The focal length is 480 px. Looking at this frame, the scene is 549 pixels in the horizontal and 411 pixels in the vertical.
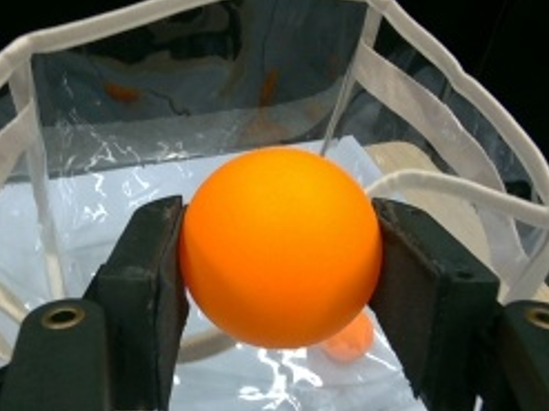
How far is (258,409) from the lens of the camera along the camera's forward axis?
32.4 centimetres

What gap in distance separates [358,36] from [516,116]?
1306mm

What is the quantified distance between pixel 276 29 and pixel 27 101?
17.0 centimetres

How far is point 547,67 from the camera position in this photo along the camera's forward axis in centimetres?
136.1

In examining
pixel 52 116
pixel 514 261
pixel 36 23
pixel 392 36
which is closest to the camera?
pixel 514 261

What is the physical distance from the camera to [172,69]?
1.088ft

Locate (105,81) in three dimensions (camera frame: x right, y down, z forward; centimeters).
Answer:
(-11.0, -8.1, 30.5)

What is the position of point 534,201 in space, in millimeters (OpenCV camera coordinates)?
(119, -2, 231)

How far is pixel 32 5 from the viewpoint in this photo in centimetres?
100.9

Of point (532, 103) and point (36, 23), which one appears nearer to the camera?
point (36, 23)

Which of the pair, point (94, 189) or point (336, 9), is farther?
point (94, 189)

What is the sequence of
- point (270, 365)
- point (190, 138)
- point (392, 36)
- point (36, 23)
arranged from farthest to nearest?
point (36, 23) > point (190, 138) > point (270, 365) > point (392, 36)

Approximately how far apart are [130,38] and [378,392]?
0.294 metres

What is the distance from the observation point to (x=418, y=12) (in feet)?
4.247

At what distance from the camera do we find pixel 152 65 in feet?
1.049

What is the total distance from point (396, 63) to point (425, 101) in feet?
0.107

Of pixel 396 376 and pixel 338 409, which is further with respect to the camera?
pixel 396 376

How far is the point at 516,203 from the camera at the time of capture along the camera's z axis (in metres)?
0.206

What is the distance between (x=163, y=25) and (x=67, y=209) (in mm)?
189

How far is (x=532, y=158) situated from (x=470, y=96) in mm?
50

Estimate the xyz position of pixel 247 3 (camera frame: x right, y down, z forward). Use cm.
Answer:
(-1.7, -12.8, 30.6)

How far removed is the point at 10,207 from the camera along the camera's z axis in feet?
1.306

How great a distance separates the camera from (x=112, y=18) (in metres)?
0.239
